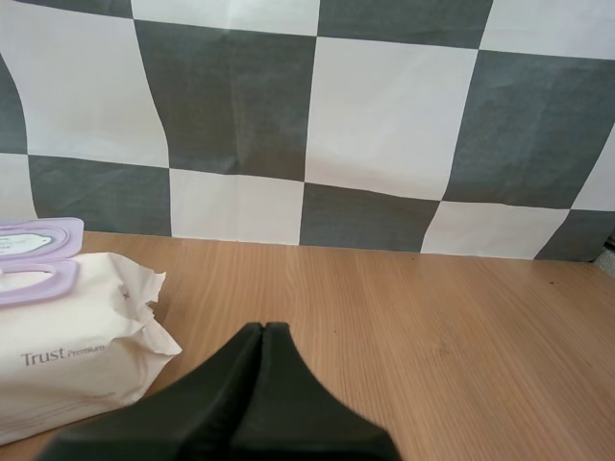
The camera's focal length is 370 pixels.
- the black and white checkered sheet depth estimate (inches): 15.3
